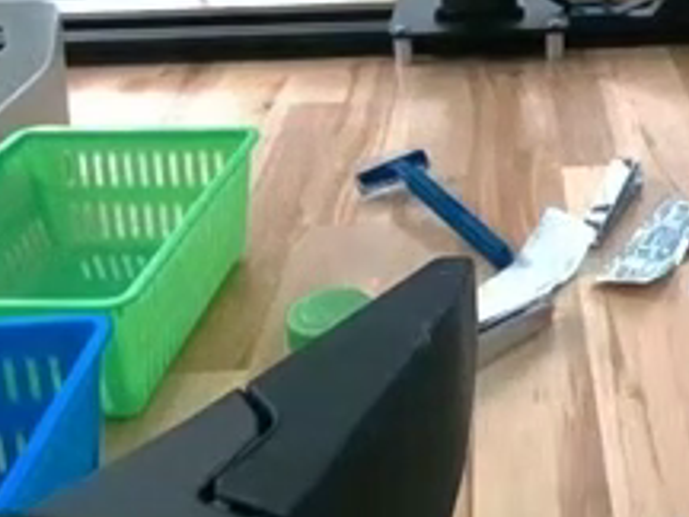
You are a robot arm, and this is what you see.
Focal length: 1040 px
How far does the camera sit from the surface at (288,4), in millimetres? Roughly 817 millimetres from the viewpoint.
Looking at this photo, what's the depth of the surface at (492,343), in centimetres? The camera is 41.0 centimetres from the surface at (492,343).
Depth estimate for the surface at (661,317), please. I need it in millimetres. It's roughly 414 millimetres from the lens.
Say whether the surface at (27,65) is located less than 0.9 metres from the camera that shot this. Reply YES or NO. YES
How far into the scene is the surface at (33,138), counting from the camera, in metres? Maybe 0.516 metres.
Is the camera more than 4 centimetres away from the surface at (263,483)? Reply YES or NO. YES
